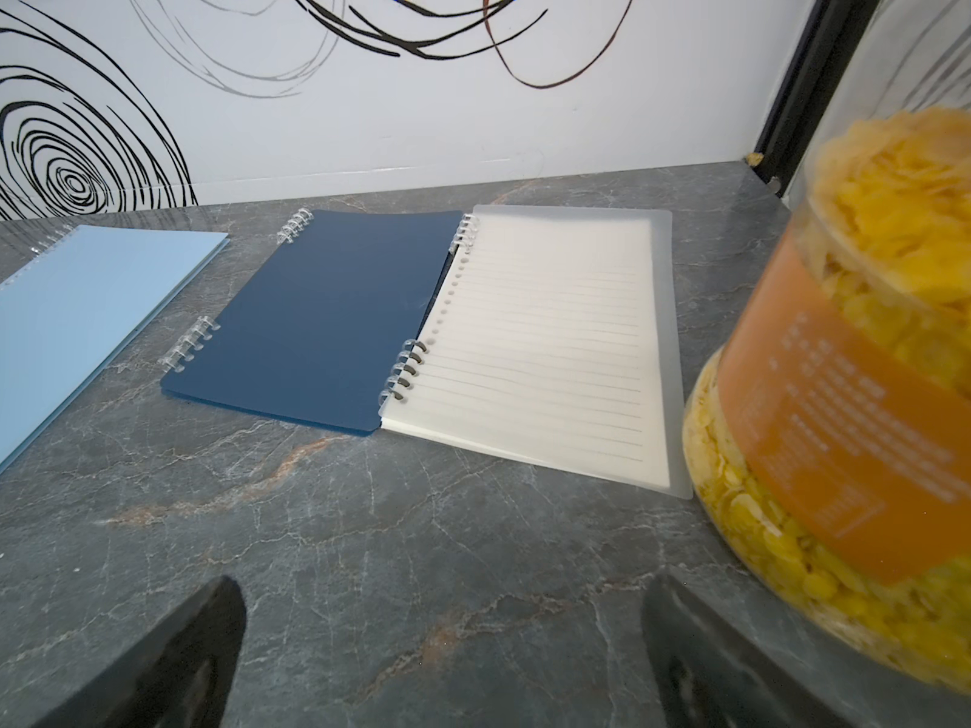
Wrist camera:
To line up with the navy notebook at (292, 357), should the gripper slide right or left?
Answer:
Left
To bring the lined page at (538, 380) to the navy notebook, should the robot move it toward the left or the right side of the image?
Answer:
Left
